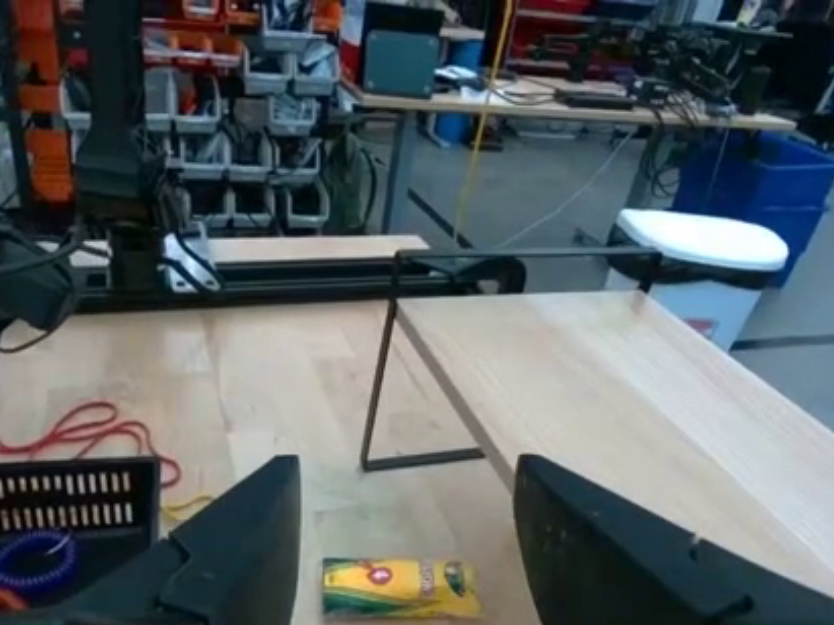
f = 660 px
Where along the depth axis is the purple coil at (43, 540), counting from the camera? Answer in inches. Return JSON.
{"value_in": 16.2}
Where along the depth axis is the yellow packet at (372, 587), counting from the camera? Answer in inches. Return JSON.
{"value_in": 15.6}
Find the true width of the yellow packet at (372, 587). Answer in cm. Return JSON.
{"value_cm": 3.3}
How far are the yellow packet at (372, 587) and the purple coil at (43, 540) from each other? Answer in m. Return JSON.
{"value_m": 0.208}
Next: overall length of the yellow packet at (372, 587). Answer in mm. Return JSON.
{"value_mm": 96}
